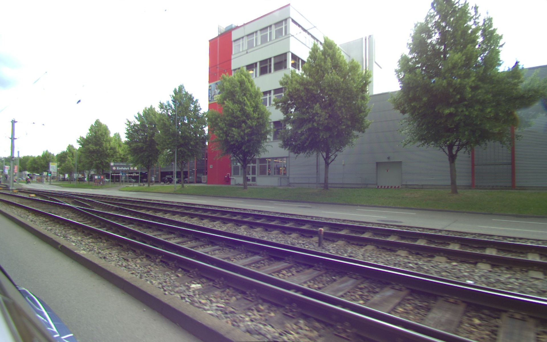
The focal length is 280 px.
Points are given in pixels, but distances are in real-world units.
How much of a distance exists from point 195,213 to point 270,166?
2496 cm

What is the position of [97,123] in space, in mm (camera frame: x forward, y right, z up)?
(55800, -33767, 8881)

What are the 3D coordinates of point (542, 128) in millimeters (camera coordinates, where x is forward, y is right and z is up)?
(20809, 19970, 2977)

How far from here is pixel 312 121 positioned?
22564 millimetres

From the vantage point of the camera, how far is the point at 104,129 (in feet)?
184

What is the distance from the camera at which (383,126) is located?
27849 millimetres

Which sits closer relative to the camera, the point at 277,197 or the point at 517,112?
the point at 517,112

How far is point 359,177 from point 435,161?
23.0ft

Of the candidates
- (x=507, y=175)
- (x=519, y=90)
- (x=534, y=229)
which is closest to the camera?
(x=534, y=229)

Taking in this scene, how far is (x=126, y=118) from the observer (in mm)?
40449

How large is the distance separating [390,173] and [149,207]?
2207cm

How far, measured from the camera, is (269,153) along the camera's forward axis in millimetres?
36875

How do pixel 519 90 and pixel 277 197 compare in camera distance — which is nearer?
pixel 519 90

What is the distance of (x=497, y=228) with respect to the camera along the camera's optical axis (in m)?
8.55

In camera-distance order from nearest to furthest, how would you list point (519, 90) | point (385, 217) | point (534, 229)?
1. point (534, 229)
2. point (385, 217)
3. point (519, 90)

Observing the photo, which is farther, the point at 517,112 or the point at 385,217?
the point at 517,112

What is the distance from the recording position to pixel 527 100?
1650 cm

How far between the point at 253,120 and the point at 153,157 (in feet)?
68.3

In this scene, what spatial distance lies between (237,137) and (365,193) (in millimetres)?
12394

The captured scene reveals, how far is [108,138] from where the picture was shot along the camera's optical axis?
57.9m

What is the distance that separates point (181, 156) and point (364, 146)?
71.4 feet

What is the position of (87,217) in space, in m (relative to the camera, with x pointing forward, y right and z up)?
(9.89, -6.32, -1.62)

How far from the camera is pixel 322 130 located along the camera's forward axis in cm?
2278
